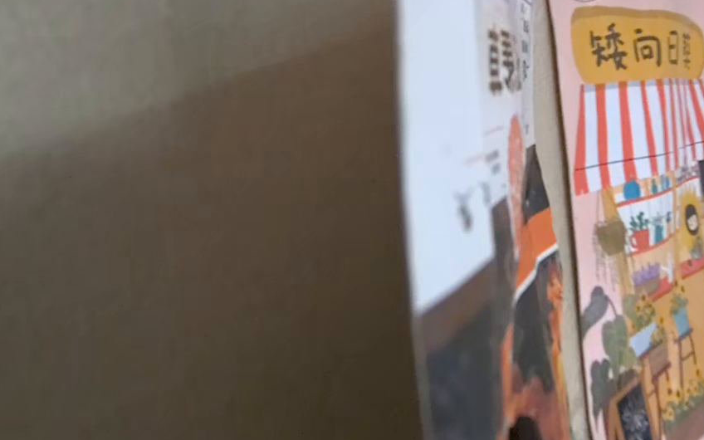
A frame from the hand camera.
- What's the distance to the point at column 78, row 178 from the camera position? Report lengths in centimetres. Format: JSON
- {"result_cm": 8.8}
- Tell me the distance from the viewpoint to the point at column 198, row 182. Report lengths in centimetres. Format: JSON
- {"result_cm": 9.6}
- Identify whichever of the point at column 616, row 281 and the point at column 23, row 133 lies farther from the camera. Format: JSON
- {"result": "point at column 616, row 281"}
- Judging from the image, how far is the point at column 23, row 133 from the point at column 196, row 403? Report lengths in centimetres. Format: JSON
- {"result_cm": 4.3}
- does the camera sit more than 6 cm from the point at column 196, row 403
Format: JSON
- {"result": true}
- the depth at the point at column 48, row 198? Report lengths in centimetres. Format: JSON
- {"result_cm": 8.7}
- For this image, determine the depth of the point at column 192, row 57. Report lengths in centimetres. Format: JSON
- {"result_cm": 9.5}
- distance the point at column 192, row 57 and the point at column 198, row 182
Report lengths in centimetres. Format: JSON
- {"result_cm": 1.8}
